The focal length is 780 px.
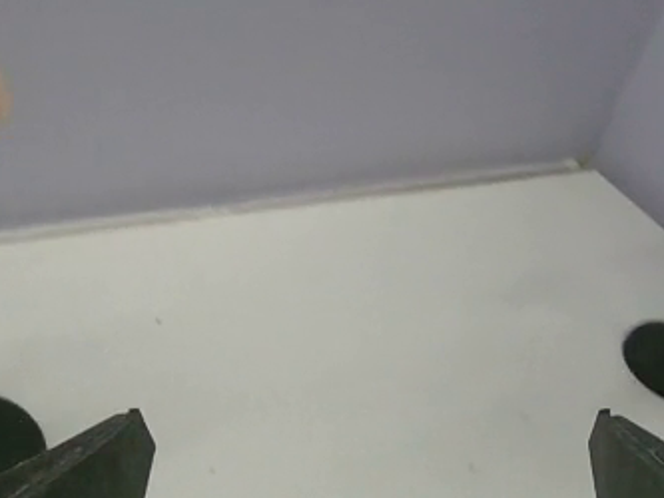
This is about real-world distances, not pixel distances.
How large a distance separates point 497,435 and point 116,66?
42.8cm

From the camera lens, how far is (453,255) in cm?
80.8

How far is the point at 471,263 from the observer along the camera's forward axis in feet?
2.640

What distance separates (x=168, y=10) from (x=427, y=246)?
0.333m

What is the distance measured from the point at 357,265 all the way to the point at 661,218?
1.555ft

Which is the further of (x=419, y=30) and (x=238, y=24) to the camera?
(x=419, y=30)

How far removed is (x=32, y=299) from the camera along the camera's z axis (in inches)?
24.93

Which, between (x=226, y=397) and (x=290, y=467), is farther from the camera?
(x=226, y=397)

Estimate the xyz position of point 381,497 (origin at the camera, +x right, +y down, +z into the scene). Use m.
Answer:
(0.036, 0.179, 0.548)

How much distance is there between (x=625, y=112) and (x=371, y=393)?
61.2 centimetres

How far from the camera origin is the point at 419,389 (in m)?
0.644

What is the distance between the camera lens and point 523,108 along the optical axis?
37.13 inches

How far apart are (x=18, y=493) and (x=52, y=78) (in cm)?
58.5

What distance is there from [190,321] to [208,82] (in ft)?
0.695

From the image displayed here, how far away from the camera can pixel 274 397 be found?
604 millimetres

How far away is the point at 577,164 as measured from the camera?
3.443 ft

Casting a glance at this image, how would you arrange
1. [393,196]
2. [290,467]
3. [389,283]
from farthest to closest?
[393,196] → [389,283] → [290,467]

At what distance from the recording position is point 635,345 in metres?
0.735

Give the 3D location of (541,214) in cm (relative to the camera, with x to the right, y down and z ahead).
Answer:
(24.8, -4.1, 91.6)

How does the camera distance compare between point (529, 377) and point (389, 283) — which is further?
point (389, 283)

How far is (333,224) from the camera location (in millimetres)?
806

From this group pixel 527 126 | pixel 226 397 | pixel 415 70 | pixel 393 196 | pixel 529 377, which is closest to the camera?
pixel 226 397

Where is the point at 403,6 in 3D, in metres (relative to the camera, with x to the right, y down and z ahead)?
(0.069, -0.227, 0.762)
